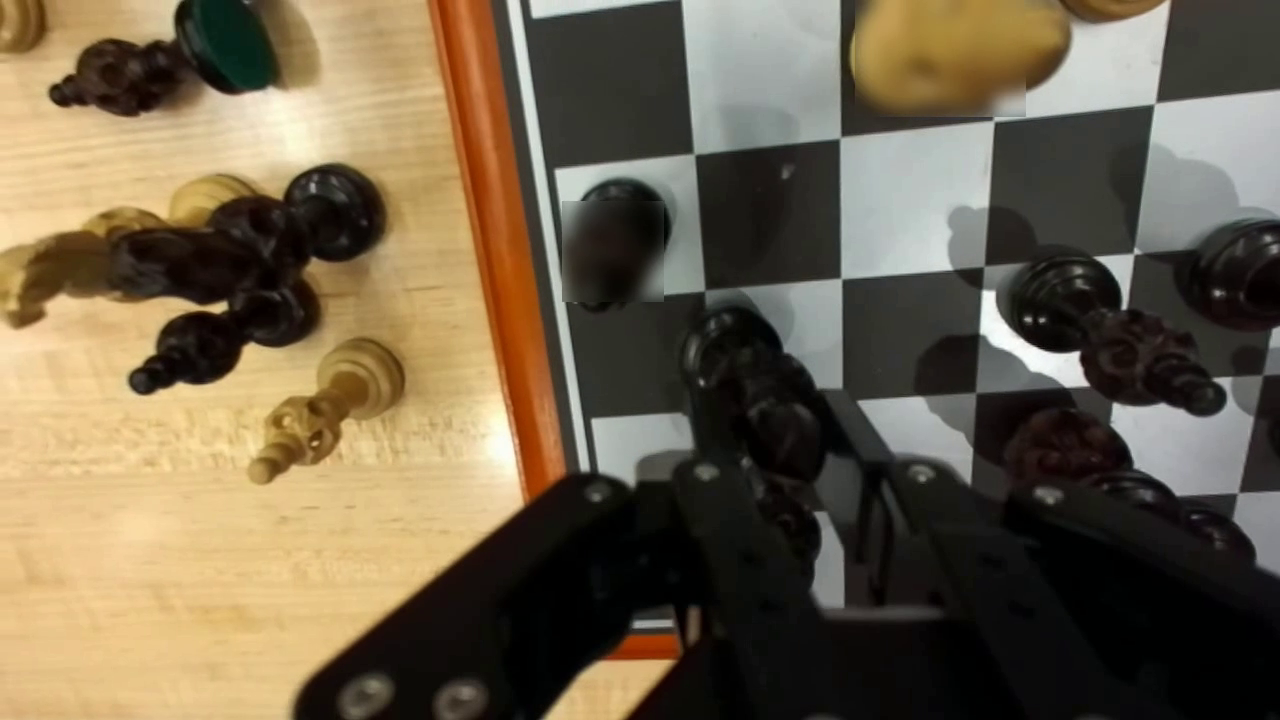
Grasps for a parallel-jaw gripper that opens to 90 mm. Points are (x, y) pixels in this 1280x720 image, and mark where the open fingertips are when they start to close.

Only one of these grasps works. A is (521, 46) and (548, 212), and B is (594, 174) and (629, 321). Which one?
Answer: B

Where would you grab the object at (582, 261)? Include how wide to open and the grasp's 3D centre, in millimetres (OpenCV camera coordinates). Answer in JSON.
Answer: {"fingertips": [[603, 322], [621, 170]], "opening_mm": 38, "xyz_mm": [-7, -27, 179]}

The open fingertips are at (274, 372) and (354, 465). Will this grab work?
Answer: Yes

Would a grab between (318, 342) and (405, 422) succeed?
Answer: No

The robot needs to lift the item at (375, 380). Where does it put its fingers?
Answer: [[277, 375], [357, 457]]

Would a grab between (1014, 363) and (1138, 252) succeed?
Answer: No

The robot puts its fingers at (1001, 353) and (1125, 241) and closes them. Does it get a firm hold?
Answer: No

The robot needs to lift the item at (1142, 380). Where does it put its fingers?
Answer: [[1111, 260], [1121, 428]]

